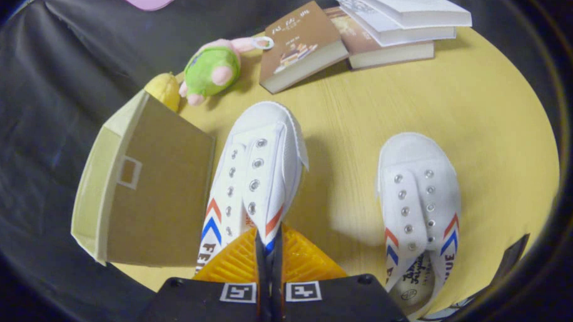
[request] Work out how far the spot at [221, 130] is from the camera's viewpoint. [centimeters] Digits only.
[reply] 38.0
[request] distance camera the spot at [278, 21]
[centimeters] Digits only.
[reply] 42.9
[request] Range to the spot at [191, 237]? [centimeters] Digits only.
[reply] 26.5
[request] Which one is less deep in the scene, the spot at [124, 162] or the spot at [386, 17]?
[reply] spot at [124, 162]
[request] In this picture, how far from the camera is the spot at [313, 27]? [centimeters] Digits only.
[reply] 30.9
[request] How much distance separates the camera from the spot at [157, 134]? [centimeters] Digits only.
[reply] 25.0
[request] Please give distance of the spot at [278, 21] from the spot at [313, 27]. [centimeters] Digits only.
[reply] 19.5
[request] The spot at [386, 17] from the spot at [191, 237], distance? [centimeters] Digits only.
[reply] 52.6
